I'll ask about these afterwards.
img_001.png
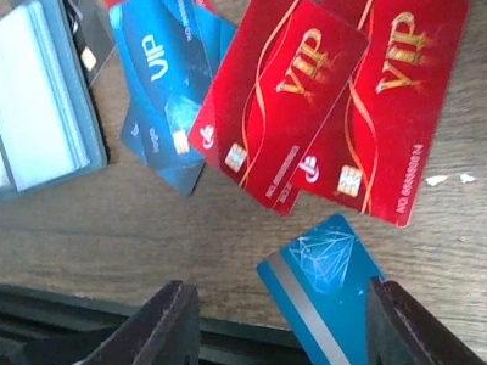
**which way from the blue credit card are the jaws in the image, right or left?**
right

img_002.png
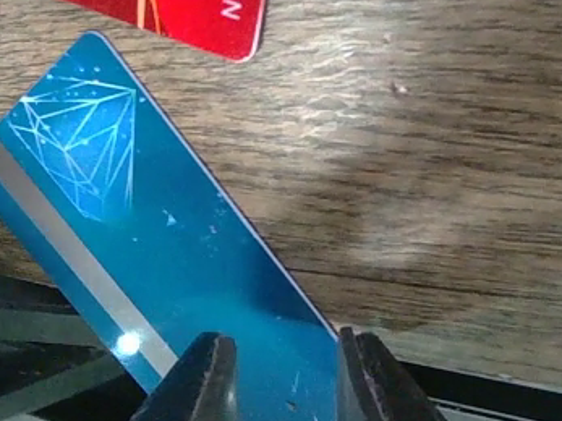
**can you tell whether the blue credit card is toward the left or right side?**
left

